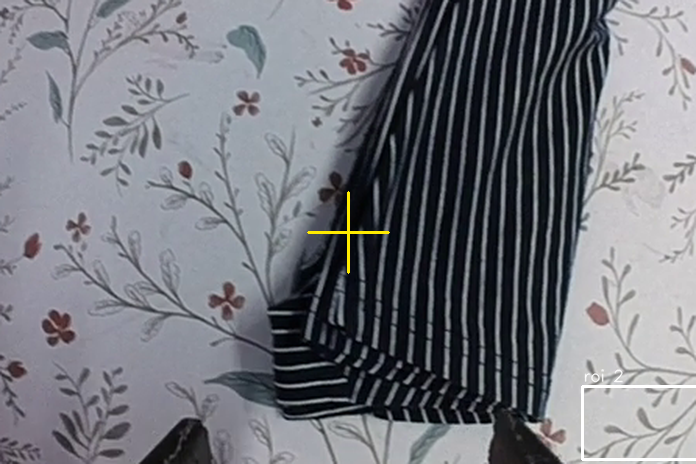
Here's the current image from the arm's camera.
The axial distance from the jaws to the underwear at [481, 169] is 115 millimeters.
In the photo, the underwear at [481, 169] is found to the right of the gripper.
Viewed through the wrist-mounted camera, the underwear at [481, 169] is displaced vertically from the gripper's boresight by 6 millimeters up.
